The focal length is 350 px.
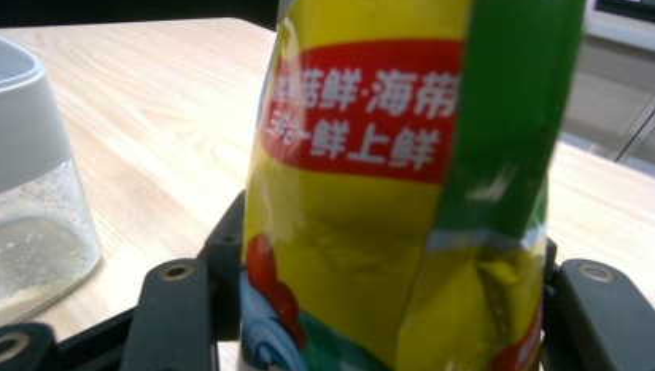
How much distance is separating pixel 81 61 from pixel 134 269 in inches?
13.27

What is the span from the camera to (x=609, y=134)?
126.5 cm

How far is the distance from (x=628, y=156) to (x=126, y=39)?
1.610 m

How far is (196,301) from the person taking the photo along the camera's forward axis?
0.063 m

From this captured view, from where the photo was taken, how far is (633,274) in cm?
24.3

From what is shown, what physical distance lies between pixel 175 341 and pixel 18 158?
0.375ft

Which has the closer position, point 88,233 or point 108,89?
point 88,233

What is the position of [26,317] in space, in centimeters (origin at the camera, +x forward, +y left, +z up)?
(15.4, 13.4, -5.9)

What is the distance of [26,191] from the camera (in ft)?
0.427

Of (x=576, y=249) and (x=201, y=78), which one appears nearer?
(x=576, y=249)

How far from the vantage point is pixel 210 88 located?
1.282 feet

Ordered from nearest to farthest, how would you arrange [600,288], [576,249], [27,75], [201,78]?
[600,288]
[27,75]
[576,249]
[201,78]

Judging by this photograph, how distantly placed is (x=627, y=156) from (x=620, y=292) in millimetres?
1615

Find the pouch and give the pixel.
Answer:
[391,199]

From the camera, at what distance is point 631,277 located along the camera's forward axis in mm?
241

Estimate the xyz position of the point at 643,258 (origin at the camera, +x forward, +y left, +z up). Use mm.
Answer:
(259, -239, -56)

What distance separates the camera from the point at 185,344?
0.053 metres

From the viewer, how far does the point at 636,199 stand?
1.087ft
